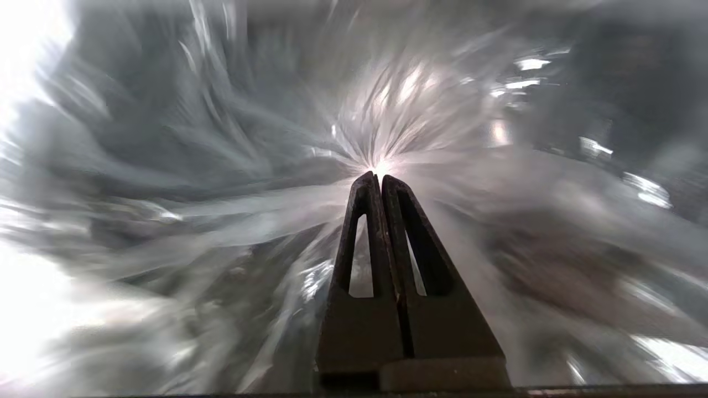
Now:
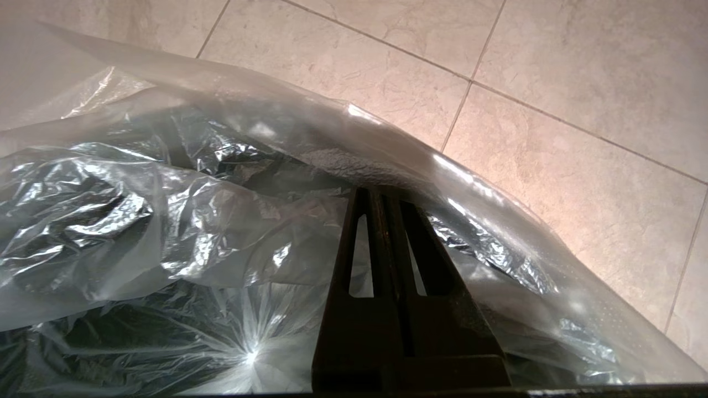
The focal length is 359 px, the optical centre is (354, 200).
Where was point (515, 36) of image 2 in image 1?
out of view
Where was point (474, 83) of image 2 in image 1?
out of view
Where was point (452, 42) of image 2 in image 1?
out of view
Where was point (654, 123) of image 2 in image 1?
out of view
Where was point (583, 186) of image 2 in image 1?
out of view
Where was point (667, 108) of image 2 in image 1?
out of view
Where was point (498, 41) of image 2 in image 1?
out of view
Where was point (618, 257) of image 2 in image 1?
out of view
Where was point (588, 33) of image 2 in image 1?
out of view
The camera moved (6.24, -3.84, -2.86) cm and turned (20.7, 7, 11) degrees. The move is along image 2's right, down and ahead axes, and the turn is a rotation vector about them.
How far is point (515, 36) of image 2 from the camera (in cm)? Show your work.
Match in image 1: out of view, so can't triangulate
Depth ≈ 44.4 cm
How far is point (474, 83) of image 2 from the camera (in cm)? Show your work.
Match in image 1: out of view, so can't triangulate
Depth ≈ 43.4 cm
